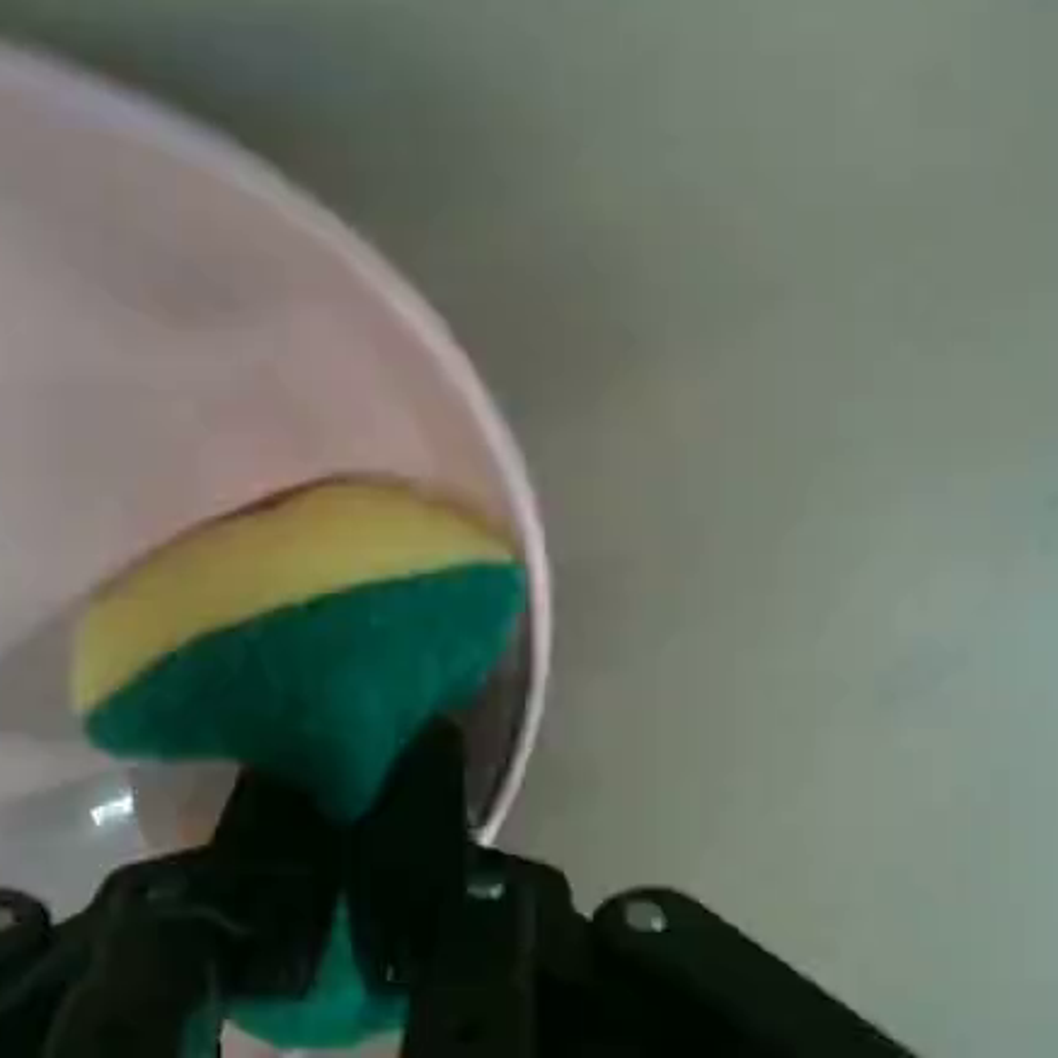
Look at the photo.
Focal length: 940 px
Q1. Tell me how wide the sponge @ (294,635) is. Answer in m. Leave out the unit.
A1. 0.059

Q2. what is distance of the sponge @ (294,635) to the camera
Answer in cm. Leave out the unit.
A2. 13.7

